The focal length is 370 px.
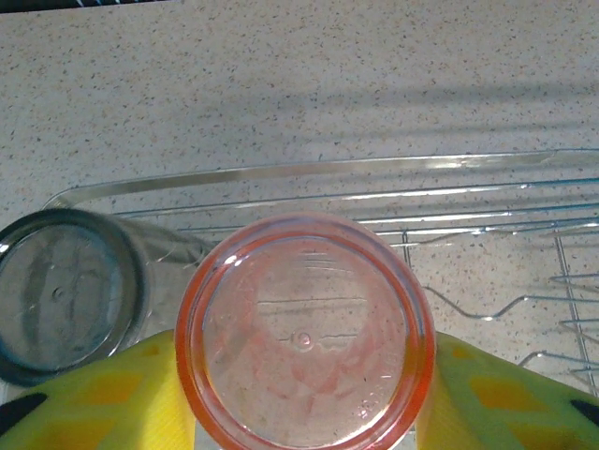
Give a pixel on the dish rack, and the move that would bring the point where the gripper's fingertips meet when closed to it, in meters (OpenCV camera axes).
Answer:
[374, 165], offset (0.061, -0.083, 0.210)

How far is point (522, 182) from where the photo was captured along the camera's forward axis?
0.968 ft

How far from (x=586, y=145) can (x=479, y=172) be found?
0.09 metres

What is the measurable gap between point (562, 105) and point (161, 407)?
1.234 feet

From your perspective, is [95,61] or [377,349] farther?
[95,61]

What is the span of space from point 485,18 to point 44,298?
0.40 m

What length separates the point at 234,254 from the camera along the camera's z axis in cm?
10.5

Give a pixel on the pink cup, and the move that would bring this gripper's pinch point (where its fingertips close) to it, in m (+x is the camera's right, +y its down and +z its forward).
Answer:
(304, 333), offset (0.000, -0.003, 0.011)

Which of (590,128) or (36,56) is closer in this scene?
(590,128)

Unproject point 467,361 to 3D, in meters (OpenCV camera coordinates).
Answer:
(0.035, 0.029, 0.076)

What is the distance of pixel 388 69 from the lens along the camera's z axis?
1.066 feet

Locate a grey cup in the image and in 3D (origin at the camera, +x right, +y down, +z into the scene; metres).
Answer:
[61, 291], at (-0.079, 0.022, 0.120)

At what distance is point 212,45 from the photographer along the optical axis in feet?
1.11

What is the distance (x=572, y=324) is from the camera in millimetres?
266

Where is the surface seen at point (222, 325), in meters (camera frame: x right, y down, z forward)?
(-0.022, 0.028, 0.102)

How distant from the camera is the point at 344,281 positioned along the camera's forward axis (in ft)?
0.35

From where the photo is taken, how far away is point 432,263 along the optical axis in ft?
0.92

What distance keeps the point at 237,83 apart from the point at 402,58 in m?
0.15

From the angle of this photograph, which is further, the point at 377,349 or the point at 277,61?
the point at 277,61

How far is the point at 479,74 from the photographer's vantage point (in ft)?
1.05
